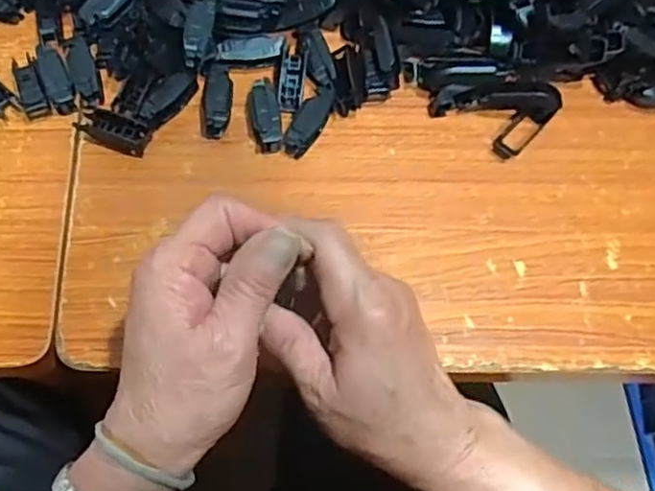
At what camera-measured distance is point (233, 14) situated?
422 mm

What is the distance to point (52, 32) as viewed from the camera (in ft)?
1.37

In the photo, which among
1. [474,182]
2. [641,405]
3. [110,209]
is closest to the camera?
[110,209]

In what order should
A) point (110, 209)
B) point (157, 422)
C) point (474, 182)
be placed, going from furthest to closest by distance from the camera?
1. point (474, 182)
2. point (110, 209)
3. point (157, 422)

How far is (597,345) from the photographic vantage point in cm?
39.0

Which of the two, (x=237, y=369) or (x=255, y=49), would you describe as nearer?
(x=237, y=369)

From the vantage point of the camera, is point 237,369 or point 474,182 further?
point 474,182

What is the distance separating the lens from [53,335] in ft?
1.17

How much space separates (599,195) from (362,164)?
5.93 inches

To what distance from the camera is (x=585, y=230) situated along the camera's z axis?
0.42m

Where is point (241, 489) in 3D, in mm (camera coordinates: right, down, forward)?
(-70, 193, 493)

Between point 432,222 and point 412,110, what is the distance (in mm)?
84

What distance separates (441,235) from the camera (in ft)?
1.34

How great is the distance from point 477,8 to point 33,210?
1.072ft

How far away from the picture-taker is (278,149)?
42.0 centimetres

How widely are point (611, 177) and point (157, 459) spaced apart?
1.100ft

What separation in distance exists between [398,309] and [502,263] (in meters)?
0.14

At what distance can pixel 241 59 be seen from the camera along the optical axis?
0.43 metres

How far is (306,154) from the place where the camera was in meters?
0.42

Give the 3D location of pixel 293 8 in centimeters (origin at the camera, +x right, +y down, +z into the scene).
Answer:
(-2.5, -15.9, 43.4)

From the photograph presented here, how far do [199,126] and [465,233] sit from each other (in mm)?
185

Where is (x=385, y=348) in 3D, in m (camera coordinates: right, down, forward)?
(0.023, 0.044, 0.277)

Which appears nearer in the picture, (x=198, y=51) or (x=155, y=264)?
(x=155, y=264)
